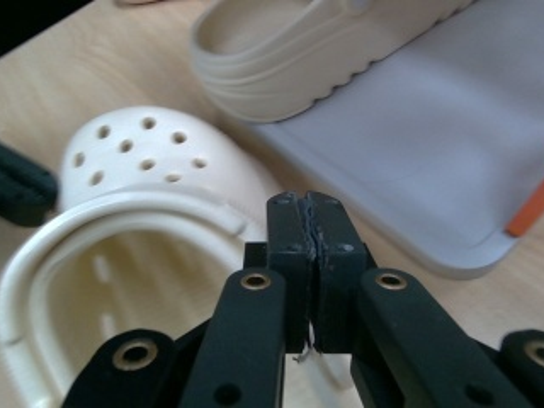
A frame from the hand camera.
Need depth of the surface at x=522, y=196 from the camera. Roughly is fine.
7 inches
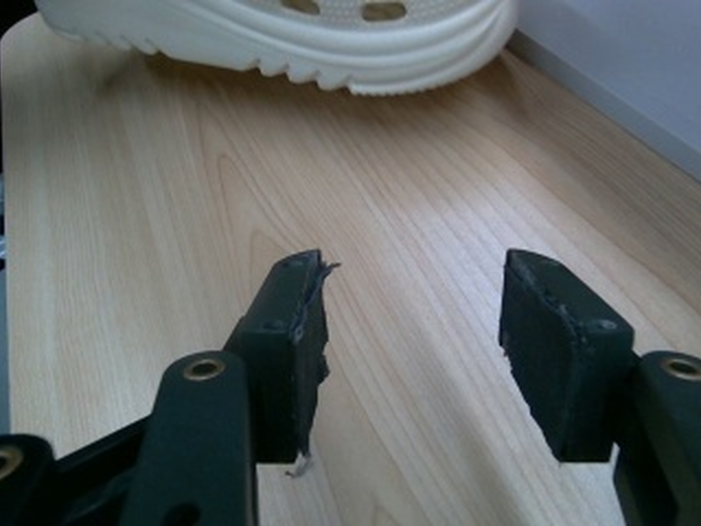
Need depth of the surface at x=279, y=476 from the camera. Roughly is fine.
7 inches
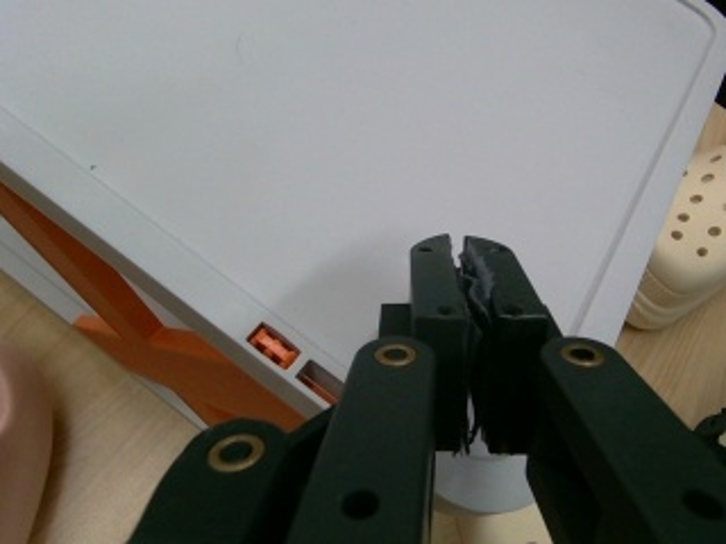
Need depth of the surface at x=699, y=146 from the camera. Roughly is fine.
17 inches
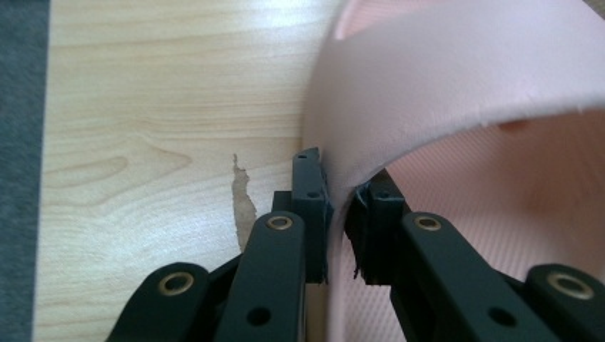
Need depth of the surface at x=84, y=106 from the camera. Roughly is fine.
5 inches
